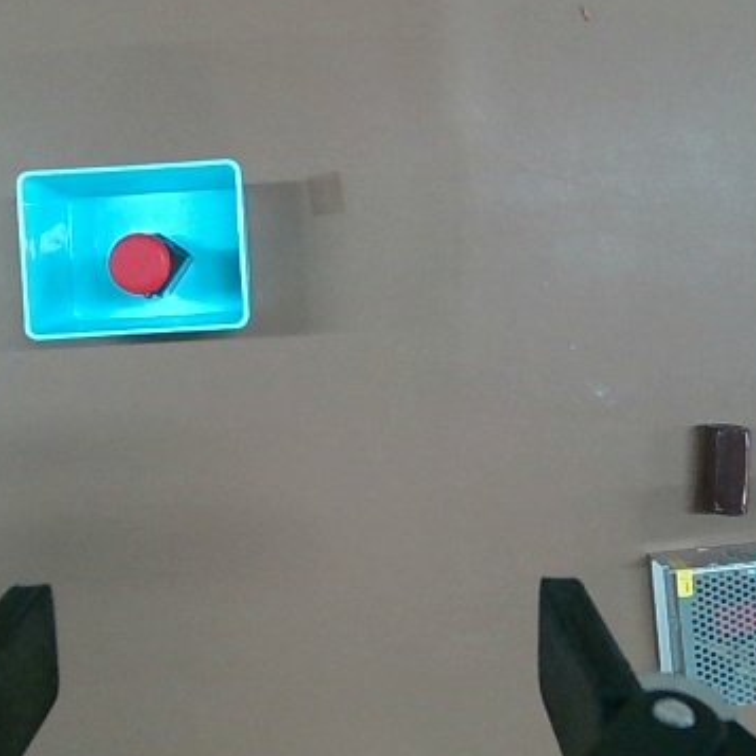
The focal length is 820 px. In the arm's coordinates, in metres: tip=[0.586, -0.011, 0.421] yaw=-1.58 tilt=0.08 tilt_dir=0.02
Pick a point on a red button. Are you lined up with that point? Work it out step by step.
Red button: at (142, 259)
Where the gripper would land: (343, 372)
Offset right in the image ≈ -0.124 m
Offset up in the image ≈ 0.082 m
Image right, in the arm's axes = (cos(yaw), sin(yaw)) = (cos(-1.58), sin(-1.58)) = (-0.009, -1.000)
Image up, in the arm's axes = (-sin(yaw), cos(yaw)) = (1.000, -0.009)
Move = offset right × image right + offset up × image up = -0.124 × (-0.009, -1.000) + 0.082 × (1.000, -0.009) = (0.083, 0.123) m
Target = tip + move = (0.586, -0.011) + (0.083, 0.123) = (0.669, 0.112) m
Length of the move = √(0.083² + 0.123²) = 0.148 m
Lined up (within 0.02 m)? 0.148 ≥ 0.02, so no
